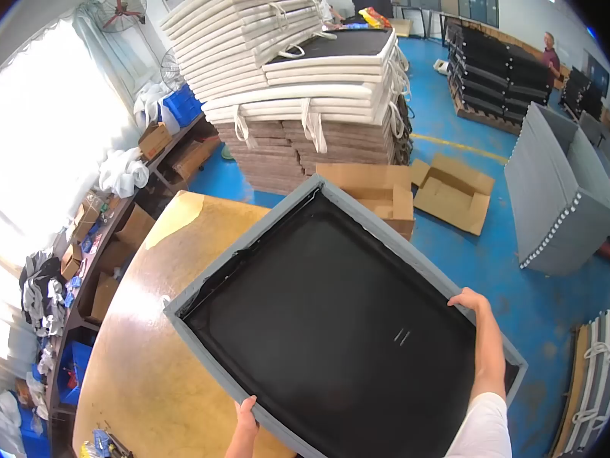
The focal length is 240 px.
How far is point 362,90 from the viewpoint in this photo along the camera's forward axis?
86.5 centimetres

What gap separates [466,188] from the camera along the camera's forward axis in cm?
155.3

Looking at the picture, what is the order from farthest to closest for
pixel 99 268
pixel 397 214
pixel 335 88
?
pixel 99 268
pixel 397 214
pixel 335 88

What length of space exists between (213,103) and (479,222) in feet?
6.403

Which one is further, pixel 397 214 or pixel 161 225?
pixel 397 214

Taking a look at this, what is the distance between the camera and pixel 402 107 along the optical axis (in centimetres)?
148.5

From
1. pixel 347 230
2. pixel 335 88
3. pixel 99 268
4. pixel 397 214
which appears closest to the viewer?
pixel 347 230

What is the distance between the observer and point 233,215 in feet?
3.007

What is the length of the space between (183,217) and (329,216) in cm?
68.2

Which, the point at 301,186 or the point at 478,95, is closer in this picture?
the point at 301,186

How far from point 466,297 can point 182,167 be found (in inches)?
107.60

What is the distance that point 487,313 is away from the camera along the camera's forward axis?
431 mm

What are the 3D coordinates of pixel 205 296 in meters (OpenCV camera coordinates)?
(-0.271, 0.182, 0.582)

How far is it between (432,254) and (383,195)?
2.003 feet

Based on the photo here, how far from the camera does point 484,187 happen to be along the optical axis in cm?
147.2

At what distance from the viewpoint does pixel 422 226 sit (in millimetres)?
1613

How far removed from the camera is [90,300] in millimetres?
1400

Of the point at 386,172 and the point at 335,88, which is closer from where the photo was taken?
the point at 335,88

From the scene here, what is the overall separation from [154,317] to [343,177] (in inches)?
47.59

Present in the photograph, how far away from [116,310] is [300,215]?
959mm

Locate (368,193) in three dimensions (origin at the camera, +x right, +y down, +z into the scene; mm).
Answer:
(368, -207, 1335)

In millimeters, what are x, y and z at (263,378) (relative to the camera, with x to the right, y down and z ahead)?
(-105, 385, 514)

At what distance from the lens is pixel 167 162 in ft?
8.382
